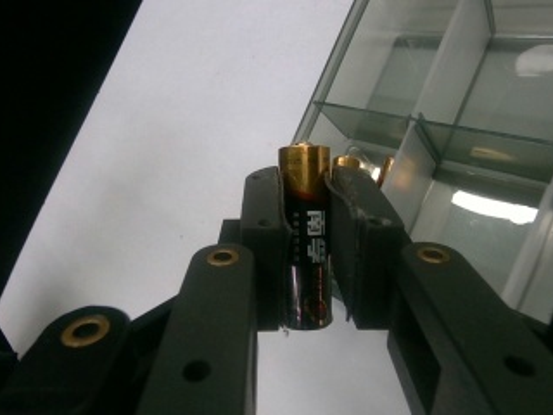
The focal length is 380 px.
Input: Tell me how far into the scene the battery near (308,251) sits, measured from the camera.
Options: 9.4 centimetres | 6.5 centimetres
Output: 9.4 centimetres
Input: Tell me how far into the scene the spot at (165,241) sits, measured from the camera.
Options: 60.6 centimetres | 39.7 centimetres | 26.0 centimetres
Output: 26.0 centimetres
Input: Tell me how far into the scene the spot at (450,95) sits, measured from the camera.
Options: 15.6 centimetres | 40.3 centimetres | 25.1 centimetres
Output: 15.6 centimetres
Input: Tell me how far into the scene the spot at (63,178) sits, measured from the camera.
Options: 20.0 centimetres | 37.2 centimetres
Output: 37.2 centimetres
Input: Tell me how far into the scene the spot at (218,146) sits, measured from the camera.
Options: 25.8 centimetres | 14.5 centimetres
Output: 25.8 centimetres
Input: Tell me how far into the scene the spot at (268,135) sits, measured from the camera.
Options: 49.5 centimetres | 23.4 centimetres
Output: 23.4 centimetres
